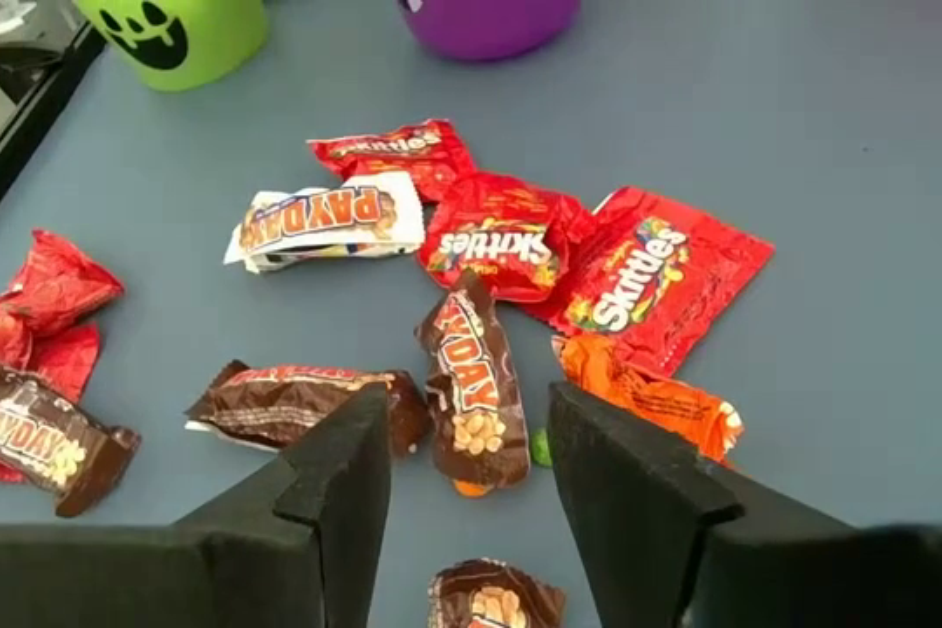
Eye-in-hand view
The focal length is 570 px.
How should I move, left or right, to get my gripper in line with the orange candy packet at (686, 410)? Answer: Right
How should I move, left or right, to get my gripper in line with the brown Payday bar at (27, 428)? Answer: Left
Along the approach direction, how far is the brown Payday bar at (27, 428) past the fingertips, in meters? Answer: 0.119 meters
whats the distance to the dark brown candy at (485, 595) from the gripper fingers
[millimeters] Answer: 85 millimeters
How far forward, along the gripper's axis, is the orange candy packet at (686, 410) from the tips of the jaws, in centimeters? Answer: 6.7 centimeters
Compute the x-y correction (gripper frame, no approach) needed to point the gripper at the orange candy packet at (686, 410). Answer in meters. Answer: 0.078 meters right / 0.036 meters down
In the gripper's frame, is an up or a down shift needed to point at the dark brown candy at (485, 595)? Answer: Down
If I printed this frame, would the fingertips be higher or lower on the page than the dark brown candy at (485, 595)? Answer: Higher
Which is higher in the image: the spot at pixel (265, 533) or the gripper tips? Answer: The gripper tips
